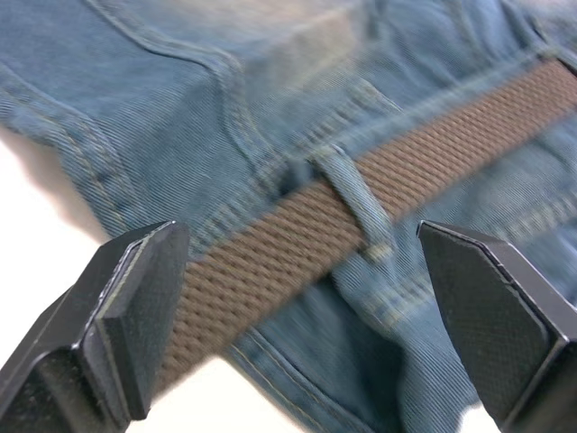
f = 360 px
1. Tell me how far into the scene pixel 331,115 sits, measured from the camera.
8.3 in.
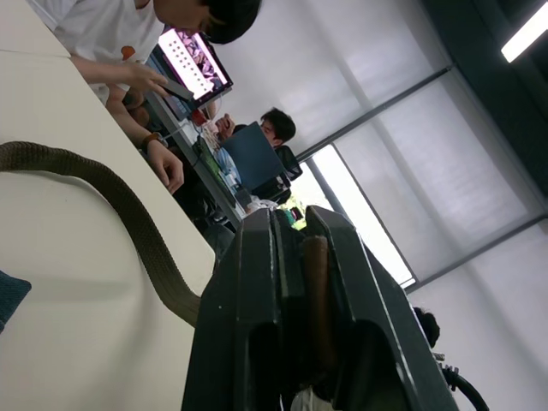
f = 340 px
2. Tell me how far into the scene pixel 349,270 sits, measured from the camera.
2.5 in.
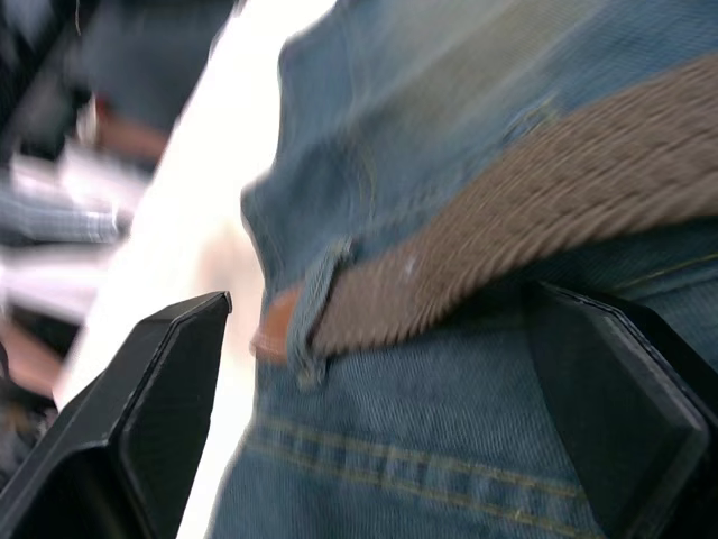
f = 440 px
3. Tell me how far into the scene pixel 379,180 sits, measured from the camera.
6.5 in.
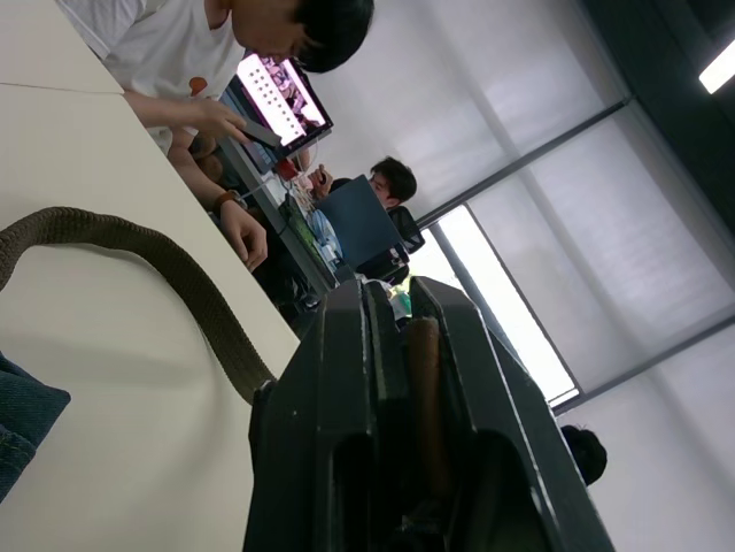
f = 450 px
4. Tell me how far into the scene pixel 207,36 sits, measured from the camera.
33.8 in.
